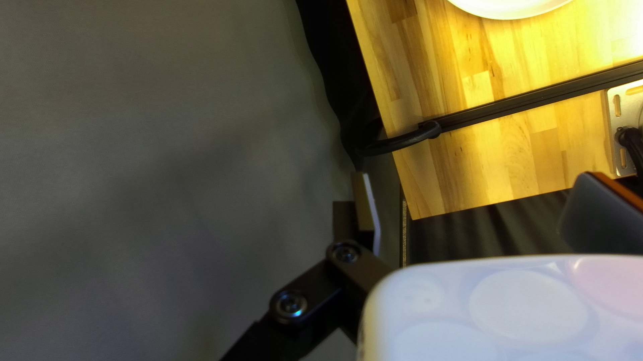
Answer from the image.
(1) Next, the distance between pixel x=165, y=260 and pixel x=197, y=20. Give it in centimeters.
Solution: My estimate is 24.5 cm.
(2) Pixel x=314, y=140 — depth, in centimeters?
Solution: Pixel x=314, y=140 sits about 52.4 cm away.
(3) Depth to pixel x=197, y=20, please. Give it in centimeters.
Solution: 36.6 cm, roughly.
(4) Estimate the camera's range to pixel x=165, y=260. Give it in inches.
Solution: It's roughly 10.9 in from the lens.
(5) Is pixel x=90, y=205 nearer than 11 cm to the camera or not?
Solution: No.
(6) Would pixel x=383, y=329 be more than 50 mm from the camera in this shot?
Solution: Yes.
